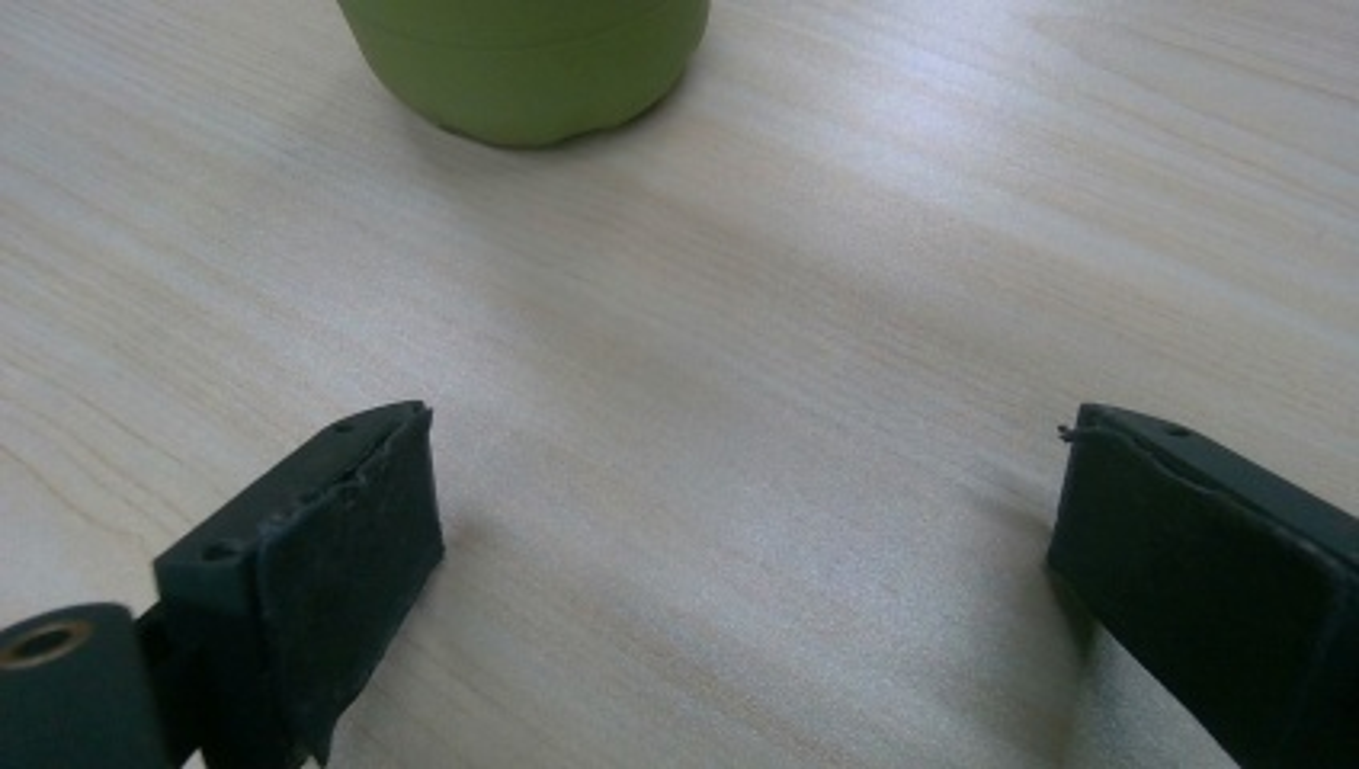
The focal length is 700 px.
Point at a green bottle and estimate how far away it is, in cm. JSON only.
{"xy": [527, 72], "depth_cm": 11.7}
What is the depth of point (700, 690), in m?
0.09
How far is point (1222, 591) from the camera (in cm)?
6.3
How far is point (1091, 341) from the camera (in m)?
0.12
